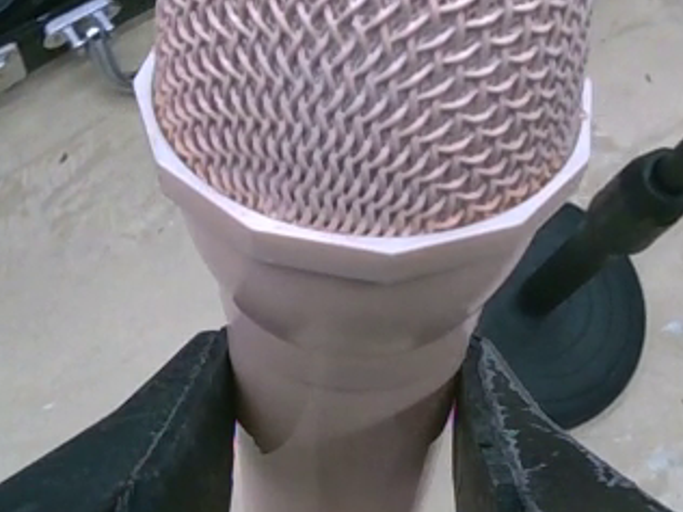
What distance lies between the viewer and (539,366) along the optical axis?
0.392 meters

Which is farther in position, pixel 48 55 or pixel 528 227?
pixel 48 55

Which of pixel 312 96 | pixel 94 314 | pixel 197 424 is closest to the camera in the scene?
pixel 312 96

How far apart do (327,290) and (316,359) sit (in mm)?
16

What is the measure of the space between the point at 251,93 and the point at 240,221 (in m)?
0.012

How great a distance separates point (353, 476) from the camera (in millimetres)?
132

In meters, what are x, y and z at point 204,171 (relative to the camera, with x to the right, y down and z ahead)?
(-0.013, -0.008, 0.091)

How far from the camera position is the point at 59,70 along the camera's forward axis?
0.424 m

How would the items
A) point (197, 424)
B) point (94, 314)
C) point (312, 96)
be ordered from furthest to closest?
1. point (94, 314)
2. point (197, 424)
3. point (312, 96)

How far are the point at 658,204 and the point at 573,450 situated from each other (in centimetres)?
20.1

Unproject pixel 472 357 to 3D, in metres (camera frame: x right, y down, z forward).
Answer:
(0.018, 0.014, 0.127)

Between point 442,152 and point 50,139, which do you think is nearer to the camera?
point 442,152

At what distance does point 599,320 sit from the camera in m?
0.404

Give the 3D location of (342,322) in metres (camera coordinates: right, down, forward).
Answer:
(0.000, 0.007, 0.100)

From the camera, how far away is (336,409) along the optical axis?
119 mm

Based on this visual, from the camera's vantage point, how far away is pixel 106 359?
1.265 ft

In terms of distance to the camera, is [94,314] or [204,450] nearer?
[204,450]

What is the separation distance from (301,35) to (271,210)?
0.018 m

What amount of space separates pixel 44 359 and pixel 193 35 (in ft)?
1.051

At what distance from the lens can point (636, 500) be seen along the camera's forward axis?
0.085 metres

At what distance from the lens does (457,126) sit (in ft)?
0.274

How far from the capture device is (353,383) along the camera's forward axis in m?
0.113

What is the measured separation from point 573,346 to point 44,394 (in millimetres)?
219
